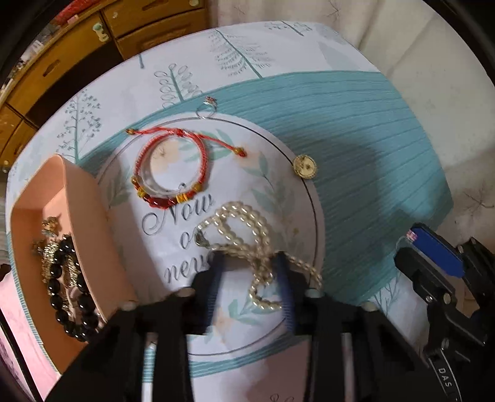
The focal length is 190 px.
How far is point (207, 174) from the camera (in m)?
0.138
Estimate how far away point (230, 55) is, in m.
0.163
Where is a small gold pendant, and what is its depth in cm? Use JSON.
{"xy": [305, 165], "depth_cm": 14.0}
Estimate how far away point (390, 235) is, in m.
0.139
